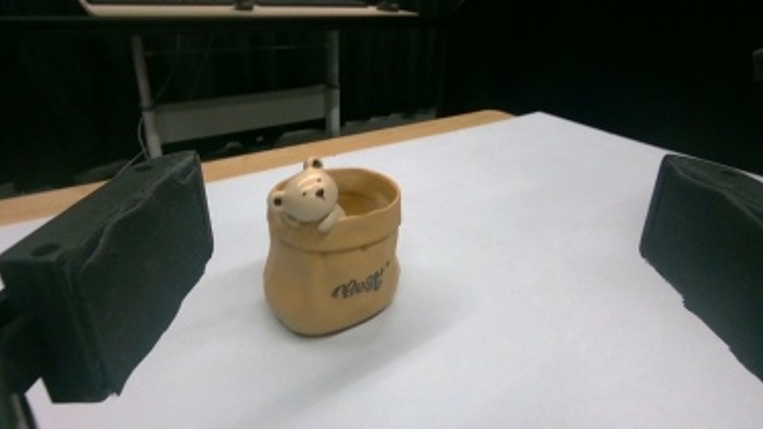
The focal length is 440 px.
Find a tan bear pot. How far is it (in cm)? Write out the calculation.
Position in the image: (332, 269)
Edge pixels: (269, 252), (395, 252)
Size in the image = 395 - 269 = 126 px
Physical size: about 7.4 cm
Distance = focal length * physical size / size in the image = 440 * 7.4 / 126 = 25.8 cm
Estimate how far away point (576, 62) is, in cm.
126.9
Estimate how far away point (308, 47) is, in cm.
214.9
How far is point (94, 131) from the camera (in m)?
1.851
